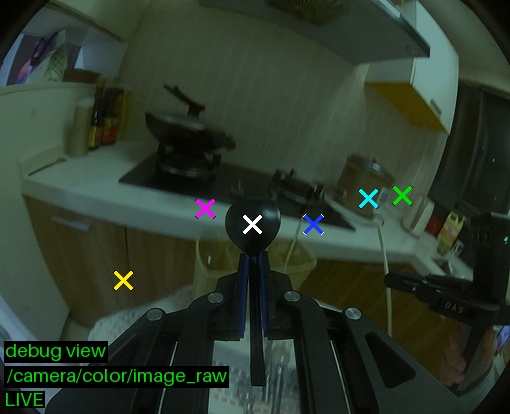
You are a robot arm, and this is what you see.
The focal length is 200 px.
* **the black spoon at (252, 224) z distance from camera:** 12 cm
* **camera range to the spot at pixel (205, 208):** 43 cm
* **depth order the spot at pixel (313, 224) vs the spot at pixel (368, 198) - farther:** The spot at pixel (368, 198)
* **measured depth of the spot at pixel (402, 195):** 107 cm
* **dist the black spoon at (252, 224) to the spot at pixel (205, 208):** 33 cm
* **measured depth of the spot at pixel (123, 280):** 45 cm
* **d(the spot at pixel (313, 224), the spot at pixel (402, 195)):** 101 cm
